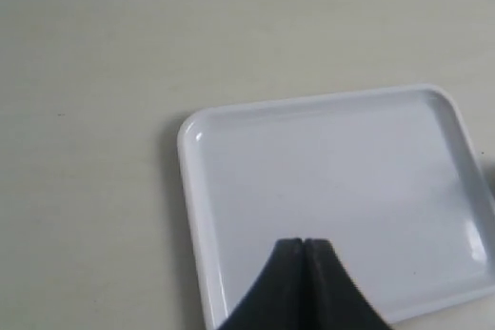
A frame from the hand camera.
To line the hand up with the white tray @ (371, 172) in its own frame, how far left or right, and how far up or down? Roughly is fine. 6 centimetres right / 9 centimetres down.
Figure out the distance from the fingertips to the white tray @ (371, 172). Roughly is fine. 29 centimetres.
